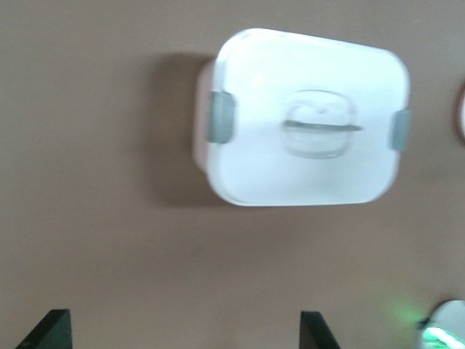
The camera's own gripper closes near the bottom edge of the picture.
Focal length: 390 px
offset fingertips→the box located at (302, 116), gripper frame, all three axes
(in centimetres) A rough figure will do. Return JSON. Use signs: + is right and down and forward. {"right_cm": 14, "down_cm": -13, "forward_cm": 39}
